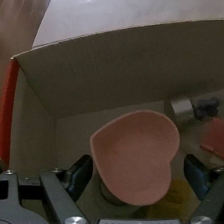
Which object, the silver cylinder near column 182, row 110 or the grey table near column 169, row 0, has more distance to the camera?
Farther: the grey table
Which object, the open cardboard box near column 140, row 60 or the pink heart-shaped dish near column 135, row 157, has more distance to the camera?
Farther: the open cardboard box
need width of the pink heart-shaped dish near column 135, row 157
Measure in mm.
That'd be about 64 mm.
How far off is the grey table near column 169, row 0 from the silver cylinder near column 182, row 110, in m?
It's about 0.25 m.
